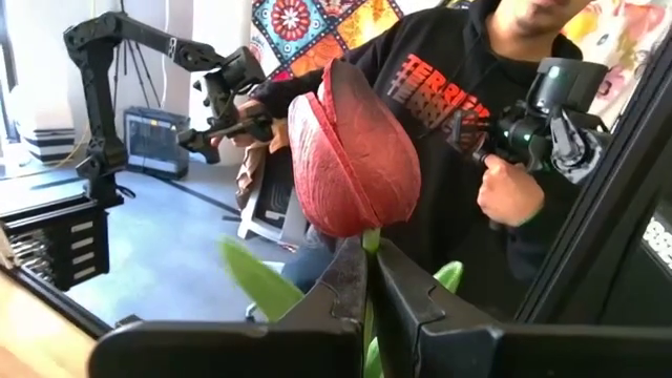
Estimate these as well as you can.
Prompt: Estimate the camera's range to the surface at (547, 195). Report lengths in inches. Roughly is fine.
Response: 17 inches

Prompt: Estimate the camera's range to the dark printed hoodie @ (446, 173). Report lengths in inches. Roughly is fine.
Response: 24 inches

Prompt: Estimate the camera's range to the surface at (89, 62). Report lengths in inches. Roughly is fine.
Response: 28 inches

